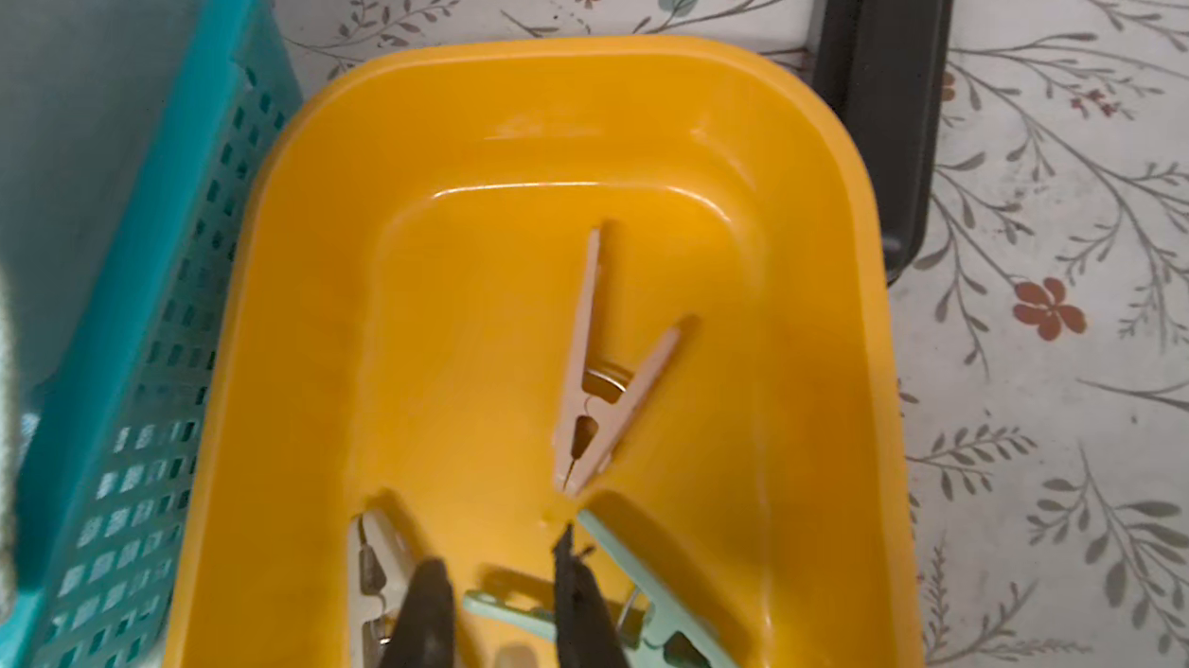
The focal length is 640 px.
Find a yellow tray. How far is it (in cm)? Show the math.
Location: (876, 273)
Opposite edges: (204, 429), (901, 429)
Span in pixels = 901 - 204 = 697 px
Actual span: about 16.1 cm
Distance from the camera = focal length * actual span / span in pixels = 640 * 16.1 / 697 = 14.8 cm
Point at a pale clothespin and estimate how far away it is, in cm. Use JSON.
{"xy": [378, 592], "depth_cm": 19.4}
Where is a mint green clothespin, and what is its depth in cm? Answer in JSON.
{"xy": [664, 615], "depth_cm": 17.8}
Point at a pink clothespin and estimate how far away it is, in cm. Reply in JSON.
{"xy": [599, 376], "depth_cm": 20.7}
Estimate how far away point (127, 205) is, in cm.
14.0
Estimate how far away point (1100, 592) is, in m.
0.17
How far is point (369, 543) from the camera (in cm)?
20.0
